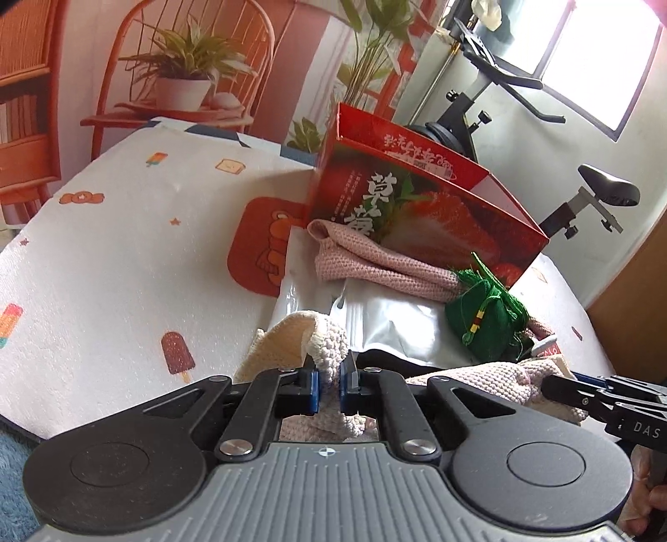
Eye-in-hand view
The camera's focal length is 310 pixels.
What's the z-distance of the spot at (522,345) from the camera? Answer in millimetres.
261 millimetres

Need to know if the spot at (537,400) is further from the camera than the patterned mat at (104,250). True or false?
false

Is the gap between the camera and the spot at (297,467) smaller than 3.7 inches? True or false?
true

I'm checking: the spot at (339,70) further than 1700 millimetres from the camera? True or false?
false

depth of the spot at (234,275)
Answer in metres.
0.284 metres

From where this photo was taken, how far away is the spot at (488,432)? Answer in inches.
2.4 inches

